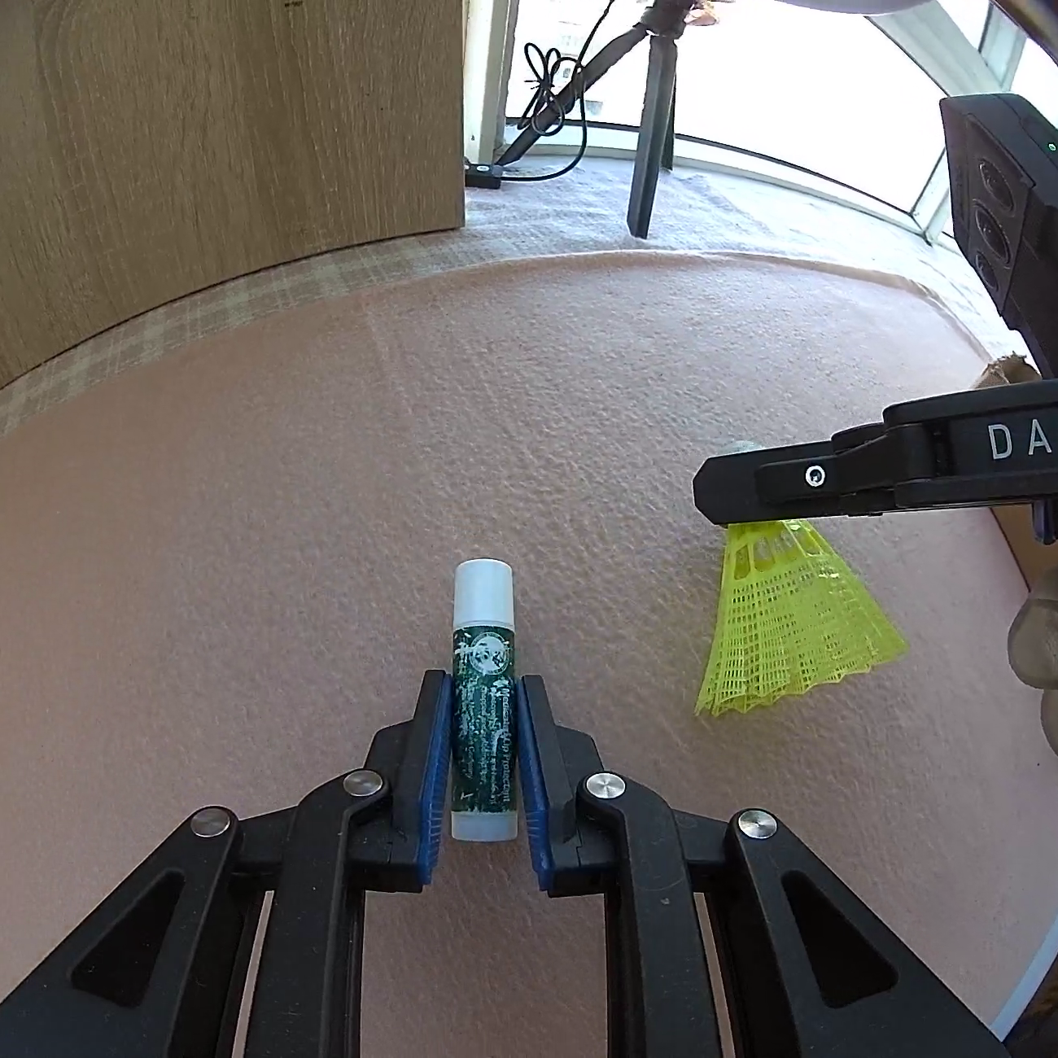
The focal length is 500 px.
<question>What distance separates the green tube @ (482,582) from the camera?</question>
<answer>It's about 127 mm away.</answer>
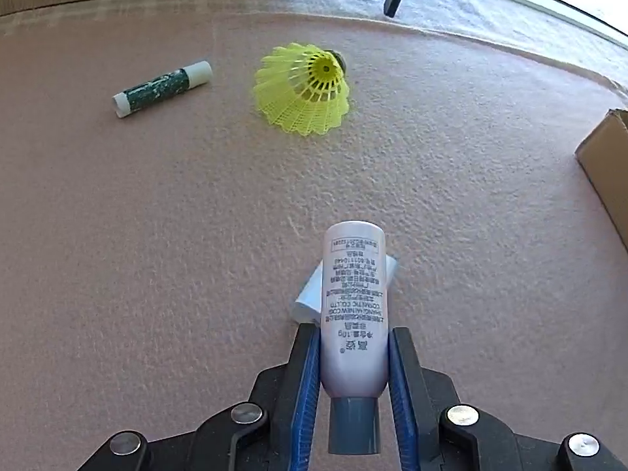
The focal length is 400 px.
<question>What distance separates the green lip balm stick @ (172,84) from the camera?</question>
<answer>It's about 233 mm away.</answer>
